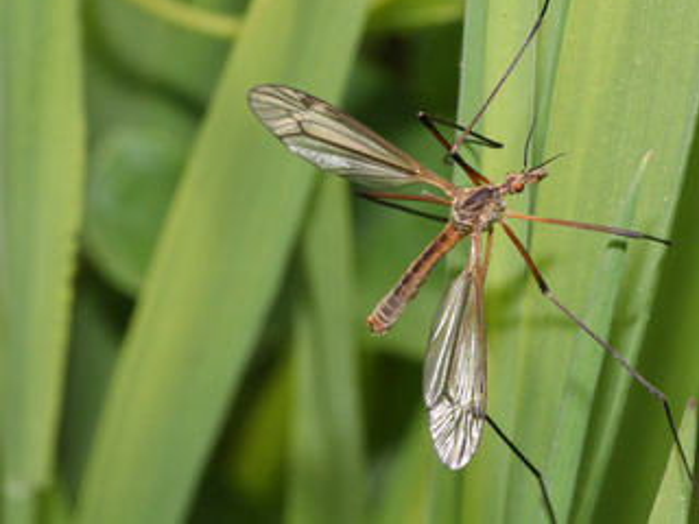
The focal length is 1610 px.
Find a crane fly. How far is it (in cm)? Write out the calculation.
Location: (468, 221)
Endpoints: (285, 86), (477, 448)
Apparent size = √((477 - 285)² + (448 - 86)²) = 410 px
Real size ≈ 2.9 cm
Depth = focal length · real size / apparent size = 1610 · 2.9 / 410 = 11.4 cm
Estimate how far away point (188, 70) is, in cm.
14.1
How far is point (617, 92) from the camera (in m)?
0.096
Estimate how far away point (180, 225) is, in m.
0.119
